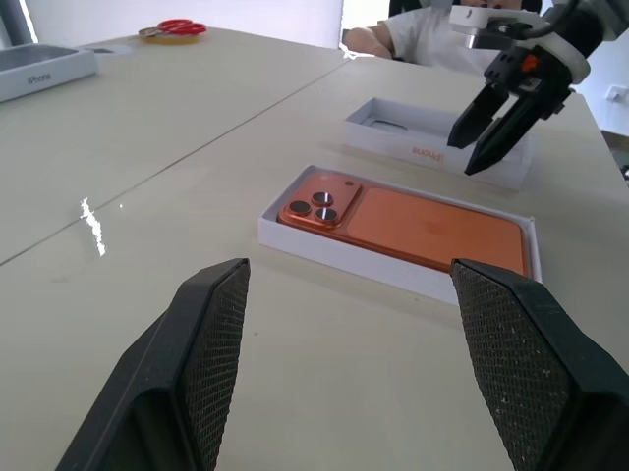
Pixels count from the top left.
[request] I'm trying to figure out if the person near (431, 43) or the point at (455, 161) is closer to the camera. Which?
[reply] The point at (455, 161)
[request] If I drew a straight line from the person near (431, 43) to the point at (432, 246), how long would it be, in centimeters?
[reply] About 98.9 centimeters
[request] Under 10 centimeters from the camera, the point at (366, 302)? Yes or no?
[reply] No
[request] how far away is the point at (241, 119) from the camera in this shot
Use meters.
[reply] About 0.444 meters
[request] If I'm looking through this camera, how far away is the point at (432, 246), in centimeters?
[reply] About 24.6 centimeters
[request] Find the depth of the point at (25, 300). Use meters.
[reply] About 0.214 meters
